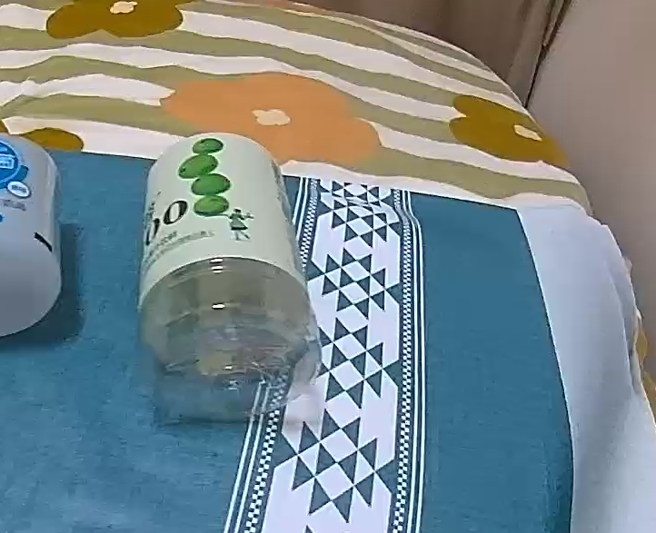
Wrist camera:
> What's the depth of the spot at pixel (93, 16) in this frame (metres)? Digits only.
0.903
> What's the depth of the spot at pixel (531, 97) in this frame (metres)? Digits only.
1.275
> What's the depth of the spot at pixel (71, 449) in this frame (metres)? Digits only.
0.175
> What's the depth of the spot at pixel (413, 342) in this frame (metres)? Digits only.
0.250
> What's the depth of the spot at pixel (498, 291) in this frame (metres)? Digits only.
0.292
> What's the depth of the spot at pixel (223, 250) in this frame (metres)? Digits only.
0.178
